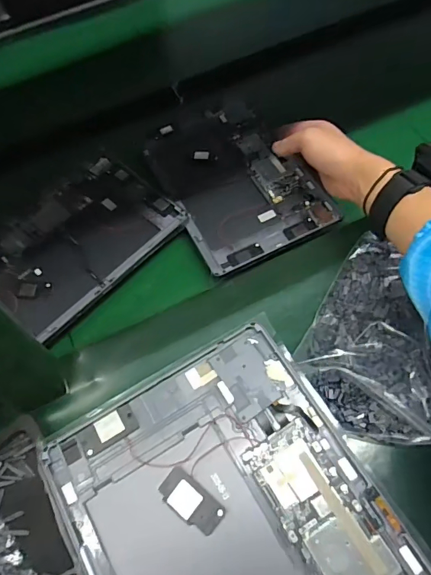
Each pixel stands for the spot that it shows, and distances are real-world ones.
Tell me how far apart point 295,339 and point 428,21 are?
658 mm

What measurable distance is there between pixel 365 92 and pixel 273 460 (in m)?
0.80

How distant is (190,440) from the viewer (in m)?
0.28

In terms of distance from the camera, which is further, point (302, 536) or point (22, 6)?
point (22, 6)

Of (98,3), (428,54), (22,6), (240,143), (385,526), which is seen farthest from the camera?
(22,6)

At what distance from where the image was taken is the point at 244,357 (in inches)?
11.53

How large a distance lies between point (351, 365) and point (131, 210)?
300 millimetres

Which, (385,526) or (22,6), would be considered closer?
(385,526)

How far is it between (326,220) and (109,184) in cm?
26.8

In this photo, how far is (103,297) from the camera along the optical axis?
46.8 centimetres

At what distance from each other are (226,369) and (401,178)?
9.28 inches

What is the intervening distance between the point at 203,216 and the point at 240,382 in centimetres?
27.5

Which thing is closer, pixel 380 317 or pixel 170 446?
pixel 170 446

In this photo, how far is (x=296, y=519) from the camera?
25.4 cm

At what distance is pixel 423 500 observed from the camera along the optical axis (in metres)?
0.42

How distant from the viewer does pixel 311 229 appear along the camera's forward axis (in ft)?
1.62

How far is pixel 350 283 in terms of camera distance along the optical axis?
17.84 inches

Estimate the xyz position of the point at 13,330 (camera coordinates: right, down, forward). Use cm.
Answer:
(-15.0, 3.2, 32.3)

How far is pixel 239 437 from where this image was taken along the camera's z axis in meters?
0.28

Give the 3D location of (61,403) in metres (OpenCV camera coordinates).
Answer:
(-0.147, 0.111, 0.415)

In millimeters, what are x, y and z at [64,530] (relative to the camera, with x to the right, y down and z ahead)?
(-89, 143, 256)

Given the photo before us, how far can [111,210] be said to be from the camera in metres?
0.52

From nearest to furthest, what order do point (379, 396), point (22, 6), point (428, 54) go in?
point (379, 396)
point (428, 54)
point (22, 6)
